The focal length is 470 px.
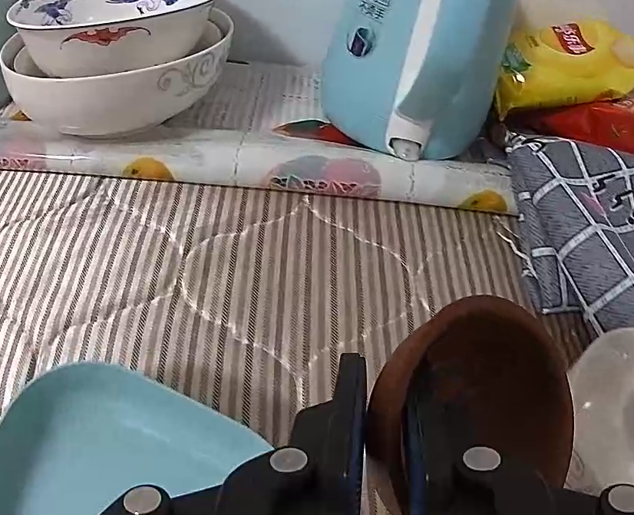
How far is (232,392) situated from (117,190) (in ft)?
0.56

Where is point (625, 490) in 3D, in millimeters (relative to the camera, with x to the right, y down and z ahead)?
(49, 39, 59)

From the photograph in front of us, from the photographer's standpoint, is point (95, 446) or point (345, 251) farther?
point (345, 251)

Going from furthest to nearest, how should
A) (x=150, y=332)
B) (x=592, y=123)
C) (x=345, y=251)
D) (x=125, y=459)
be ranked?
(x=592, y=123)
(x=345, y=251)
(x=150, y=332)
(x=125, y=459)

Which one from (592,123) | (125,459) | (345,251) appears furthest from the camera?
(592,123)

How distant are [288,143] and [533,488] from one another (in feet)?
0.98

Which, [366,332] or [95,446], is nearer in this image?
[95,446]

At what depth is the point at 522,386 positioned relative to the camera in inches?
4.63

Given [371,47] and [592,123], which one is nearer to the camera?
[371,47]

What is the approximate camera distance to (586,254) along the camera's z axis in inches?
10.41

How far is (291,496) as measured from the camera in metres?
0.07

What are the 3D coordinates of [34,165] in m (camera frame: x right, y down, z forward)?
(-0.213, -0.066, 0.302)

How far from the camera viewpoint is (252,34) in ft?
1.42

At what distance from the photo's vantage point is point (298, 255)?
0.30m

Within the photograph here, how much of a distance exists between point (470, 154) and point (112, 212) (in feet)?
0.95

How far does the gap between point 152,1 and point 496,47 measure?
0.997 feet

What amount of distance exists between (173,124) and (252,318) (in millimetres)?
189

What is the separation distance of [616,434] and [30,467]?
315 mm

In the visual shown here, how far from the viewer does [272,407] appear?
0.774 ft

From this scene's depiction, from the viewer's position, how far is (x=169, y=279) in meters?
0.28

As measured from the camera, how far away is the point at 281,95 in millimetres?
412

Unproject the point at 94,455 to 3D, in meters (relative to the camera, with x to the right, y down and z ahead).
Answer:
(-0.105, 0.090, 0.187)

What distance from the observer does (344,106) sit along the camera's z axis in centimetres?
35.4
